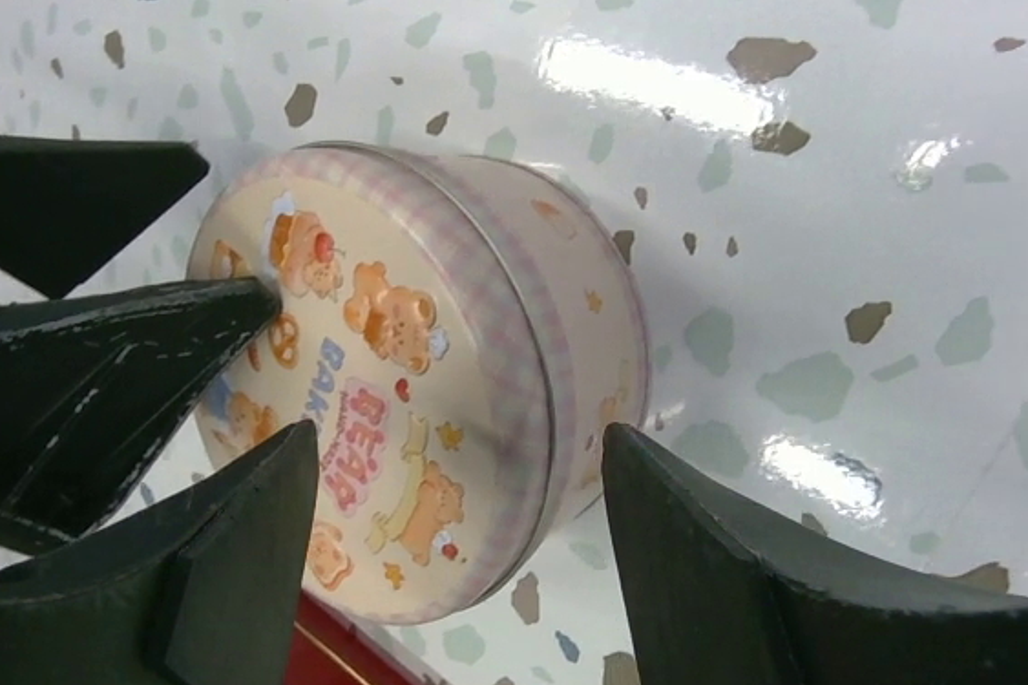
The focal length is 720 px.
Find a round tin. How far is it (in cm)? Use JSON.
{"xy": [457, 338], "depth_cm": 16.1}
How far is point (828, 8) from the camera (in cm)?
17.4
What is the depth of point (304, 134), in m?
0.281
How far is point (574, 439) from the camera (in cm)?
17.7
